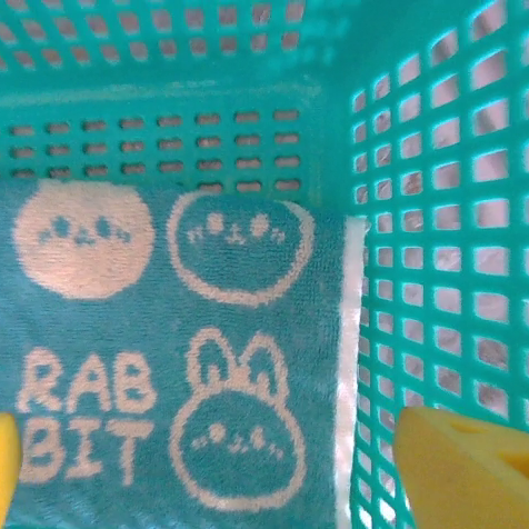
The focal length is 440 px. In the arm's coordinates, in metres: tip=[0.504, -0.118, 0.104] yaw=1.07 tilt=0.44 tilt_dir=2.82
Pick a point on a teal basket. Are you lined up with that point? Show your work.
Teal basket: pixel (399, 113)
Where the gripper would land: (220, 365)
Gap right in the picture ≈ 0.055 m
Gap up in the picture ≈ 0.079 m
Picture right, in the arm's axes = (cos(yaw), sin(yaw)) = (cos(1.07), sin(1.07)) = (0.480, 0.877)
Picture up, in the arm's axes = (-sin(yaw), cos(yaw)) = (-0.877, 0.480)
Move = gap right × picture right + gap up × picture up = 0.055 × (0.480, 0.877) + 0.079 × (-0.877, 0.480) = (-0.043, 0.086) m
New position = tip + move = (0.504, -0.118) + (-0.043, 0.086) = (0.461, -0.032) m
Distance to move = √((-0.043)² + 0.086²) = 0.096 m
Lined up (within 0.02 m)? 0.096 ≥ 0.02, so no
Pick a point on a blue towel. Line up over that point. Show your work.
Blue towel: pixel (162, 333)
Where the gripper would land: (220, 365)
Gap right in the picture ≈ -0.022 m
Gap up in the picture ≈ 0.011 m
Picture right, in the arm's axes = (cos(yaw), sin(yaw)) = (cos(1.07), sin(1.07)) = (0.480, 0.877)
Picture up, in the arm's axes = (-sin(yaw), cos(yaw)) = (-0.877, 0.480)
Move = gap right × picture right + gap up × picture up = -0.022 × (0.480, 0.877) + 0.011 × (-0.877, 0.480) = (-0.020, -0.014) m
New position = tip + move = (0.504, -0.118) + (-0.020, -0.014) = (0.484, -0.132) m
Distance to move = √((-0.020)² + (-0.014)²) = 0.024 m
Lined up before the move (within 0.02 m)? 0.024 ≥ 0.02, so no
